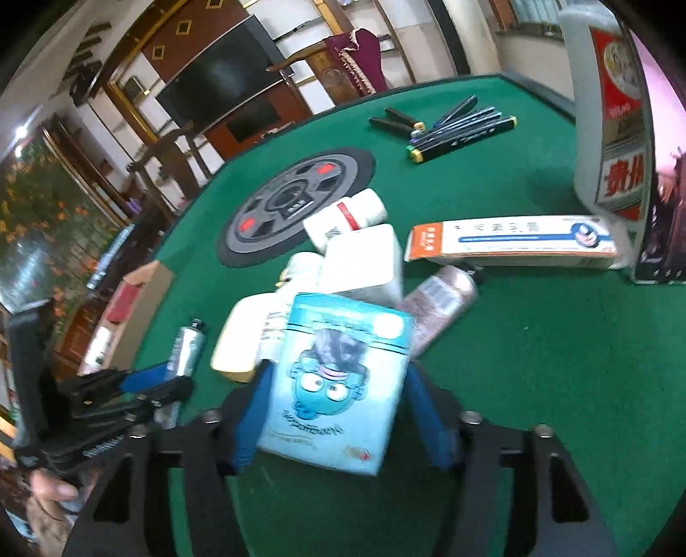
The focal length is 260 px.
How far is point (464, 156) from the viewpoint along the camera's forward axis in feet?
0.700

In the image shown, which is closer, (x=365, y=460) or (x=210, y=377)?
(x=365, y=460)

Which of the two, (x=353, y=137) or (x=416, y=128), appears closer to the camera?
(x=416, y=128)

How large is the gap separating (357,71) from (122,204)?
3.285m

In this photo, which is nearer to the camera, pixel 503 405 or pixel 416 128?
pixel 503 405

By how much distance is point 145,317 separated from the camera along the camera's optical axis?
11.56 inches

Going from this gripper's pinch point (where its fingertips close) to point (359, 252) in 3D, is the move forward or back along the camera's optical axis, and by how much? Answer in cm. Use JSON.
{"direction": "forward", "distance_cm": 3.0}

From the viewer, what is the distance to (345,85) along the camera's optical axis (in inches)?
35.37

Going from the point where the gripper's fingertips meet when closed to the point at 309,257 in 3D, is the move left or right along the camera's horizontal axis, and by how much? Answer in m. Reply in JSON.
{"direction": "left", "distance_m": 0.021}

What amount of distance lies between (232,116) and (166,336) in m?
2.509

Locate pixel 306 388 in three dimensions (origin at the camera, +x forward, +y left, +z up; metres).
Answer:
(0.104, 0.014, -0.038)

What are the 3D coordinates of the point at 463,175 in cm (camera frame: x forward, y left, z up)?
(19.7, -11.0, 10.7)

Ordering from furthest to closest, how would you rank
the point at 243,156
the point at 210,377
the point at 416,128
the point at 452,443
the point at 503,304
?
1. the point at 243,156
2. the point at 416,128
3. the point at 210,377
4. the point at 503,304
5. the point at 452,443

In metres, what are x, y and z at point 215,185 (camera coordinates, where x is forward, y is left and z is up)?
(0.597, 0.329, 0.292)

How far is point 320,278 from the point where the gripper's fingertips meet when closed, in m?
0.060

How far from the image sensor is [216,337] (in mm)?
213

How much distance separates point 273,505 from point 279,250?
0.696 ft

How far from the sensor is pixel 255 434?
8.4 centimetres

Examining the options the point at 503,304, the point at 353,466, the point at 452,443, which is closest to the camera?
the point at 452,443

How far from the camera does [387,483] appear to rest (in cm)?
9.8

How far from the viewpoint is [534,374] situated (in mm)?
95

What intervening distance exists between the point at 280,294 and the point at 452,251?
0.104 metres

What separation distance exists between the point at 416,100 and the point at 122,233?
2.353 metres

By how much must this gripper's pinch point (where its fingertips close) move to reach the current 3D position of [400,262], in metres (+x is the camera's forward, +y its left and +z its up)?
(0.030, -0.037, 0.057)

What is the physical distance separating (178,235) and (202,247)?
0.207m

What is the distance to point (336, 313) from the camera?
11.1 cm

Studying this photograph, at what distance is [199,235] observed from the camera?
40.3 cm
